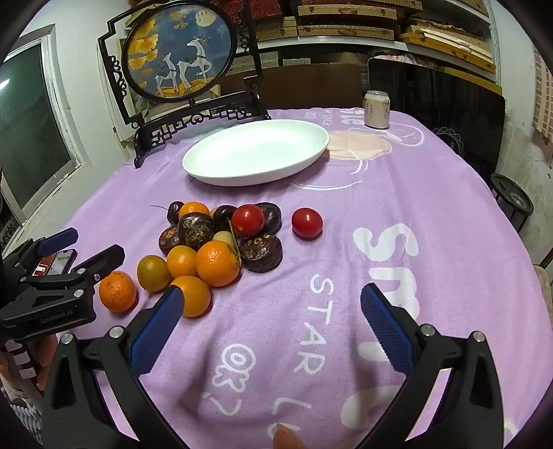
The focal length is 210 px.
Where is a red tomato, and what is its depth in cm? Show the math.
Pixel: (306, 220)
Endpoints: (291, 223), (322, 223)
Apparent size = 322 - 291 = 31 px
Actual size ≈ 3.1 cm
Depth = focal length * actual size / apparent size = 210 * 3.1 / 31 = 21.0 cm
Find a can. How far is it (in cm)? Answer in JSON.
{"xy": [377, 100], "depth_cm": 38.6}
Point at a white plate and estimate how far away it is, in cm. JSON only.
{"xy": [262, 152], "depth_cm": 37.6}
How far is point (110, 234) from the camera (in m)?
0.27
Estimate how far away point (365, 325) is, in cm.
14.0
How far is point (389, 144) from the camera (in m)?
0.35
